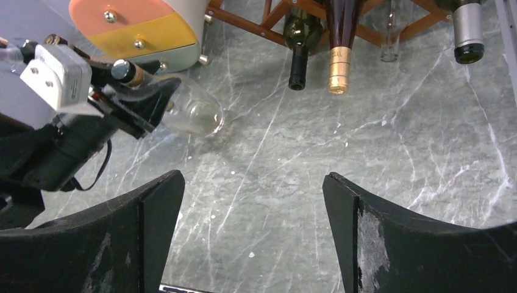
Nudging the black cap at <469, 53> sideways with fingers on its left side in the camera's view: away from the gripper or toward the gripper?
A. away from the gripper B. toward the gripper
A
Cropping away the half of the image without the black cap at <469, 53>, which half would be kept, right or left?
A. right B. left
A
